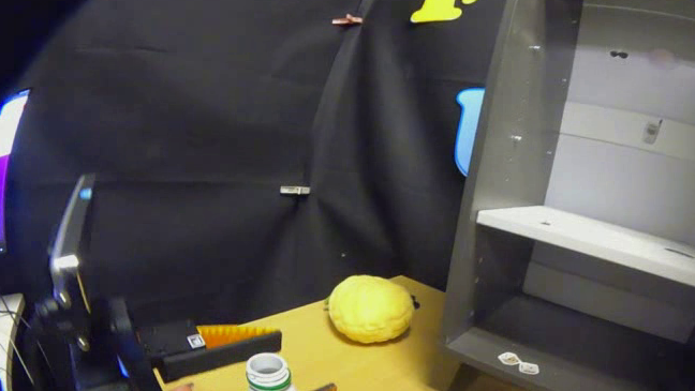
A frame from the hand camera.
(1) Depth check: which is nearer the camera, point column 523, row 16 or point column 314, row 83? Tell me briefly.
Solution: Point column 523, row 16 is closer.
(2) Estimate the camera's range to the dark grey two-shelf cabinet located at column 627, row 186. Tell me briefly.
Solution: Looks like 16.0 inches.
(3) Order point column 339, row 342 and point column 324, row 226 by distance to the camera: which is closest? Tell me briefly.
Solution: Point column 339, row 342.
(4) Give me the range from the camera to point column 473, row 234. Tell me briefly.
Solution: Estimated at 14.8 inches.
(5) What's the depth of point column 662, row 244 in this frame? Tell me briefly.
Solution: I'd estimate 11.5 inches.
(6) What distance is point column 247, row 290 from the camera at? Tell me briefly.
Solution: It's roughly 38.8 inches from the lens.
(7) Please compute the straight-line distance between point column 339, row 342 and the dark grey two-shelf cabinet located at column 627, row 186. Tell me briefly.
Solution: About 24.5 inches, straight-line.
